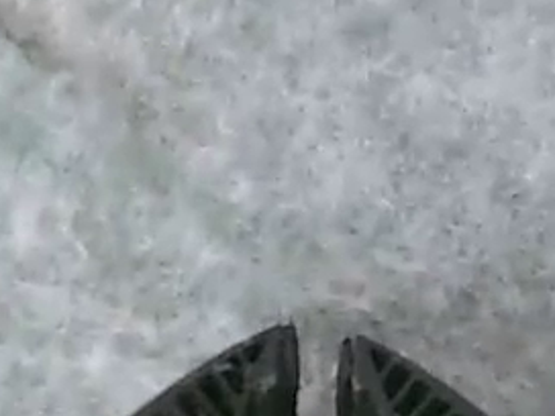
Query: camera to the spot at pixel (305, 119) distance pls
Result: It's about 13.5 centimetres away.
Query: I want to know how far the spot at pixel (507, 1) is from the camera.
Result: It's about 13.6 centimetres away.
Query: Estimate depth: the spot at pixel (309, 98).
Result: Roughly 13.5 centimetres.
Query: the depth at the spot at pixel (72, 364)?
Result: The depth is 13.2 centimetres.
